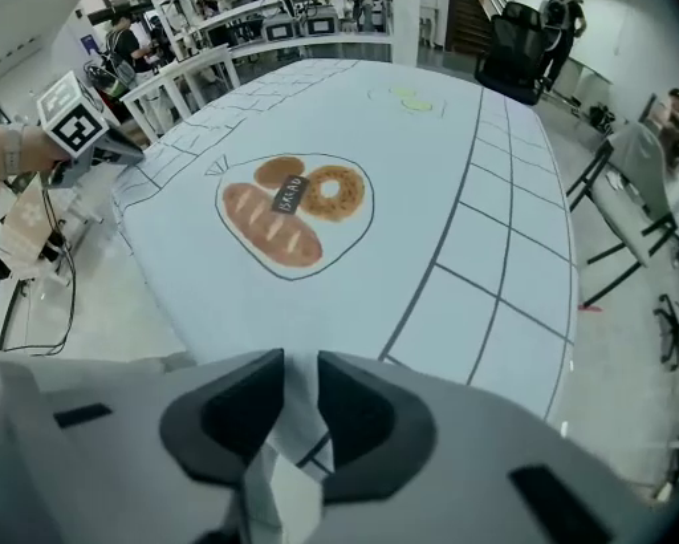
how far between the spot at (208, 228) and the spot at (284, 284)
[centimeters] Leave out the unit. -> 8.8
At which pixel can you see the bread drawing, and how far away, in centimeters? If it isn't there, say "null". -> (288, 216), 14.5 cm
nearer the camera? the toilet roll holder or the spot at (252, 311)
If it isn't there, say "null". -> null
